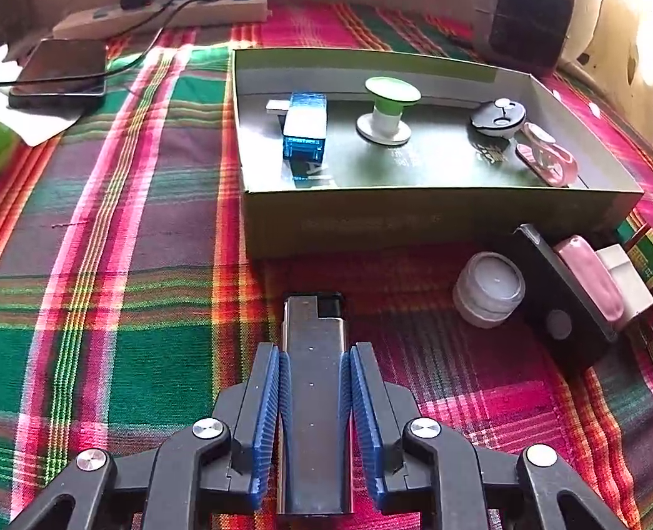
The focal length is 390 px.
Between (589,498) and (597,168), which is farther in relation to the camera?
(597,168)

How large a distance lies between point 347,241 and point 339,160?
2.58 inches

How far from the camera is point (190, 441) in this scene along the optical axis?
0.239 feet

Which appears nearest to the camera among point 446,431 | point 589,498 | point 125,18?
point 589,498

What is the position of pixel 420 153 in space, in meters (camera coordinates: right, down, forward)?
(0.056, -0.066, 0.217)

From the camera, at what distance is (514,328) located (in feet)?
0.490

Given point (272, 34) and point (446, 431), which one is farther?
point (272, 34)

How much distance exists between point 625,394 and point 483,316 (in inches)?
3.51

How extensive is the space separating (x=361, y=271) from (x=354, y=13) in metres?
0.433

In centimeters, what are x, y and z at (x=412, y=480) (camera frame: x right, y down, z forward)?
(1.8, 4.4, 6.8)

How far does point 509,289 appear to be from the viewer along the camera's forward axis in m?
0.139

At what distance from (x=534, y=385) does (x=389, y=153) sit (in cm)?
14.5

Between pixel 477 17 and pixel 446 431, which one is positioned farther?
pixel 477 17

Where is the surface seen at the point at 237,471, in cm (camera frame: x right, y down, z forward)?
(-1.8, 4.3, 7.1)

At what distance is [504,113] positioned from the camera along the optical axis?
0.770ft

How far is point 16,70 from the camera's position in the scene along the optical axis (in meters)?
0.200

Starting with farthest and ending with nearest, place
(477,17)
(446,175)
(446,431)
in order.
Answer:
(477,17) → (446,175) → (446,431)

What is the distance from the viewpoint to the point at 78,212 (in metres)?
0.161

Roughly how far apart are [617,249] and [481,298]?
101 millimetres

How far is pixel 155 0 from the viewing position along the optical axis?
34.7 cm

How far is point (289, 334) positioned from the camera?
126mm

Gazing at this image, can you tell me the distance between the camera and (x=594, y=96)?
40.4cm

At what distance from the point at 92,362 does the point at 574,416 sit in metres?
0.188
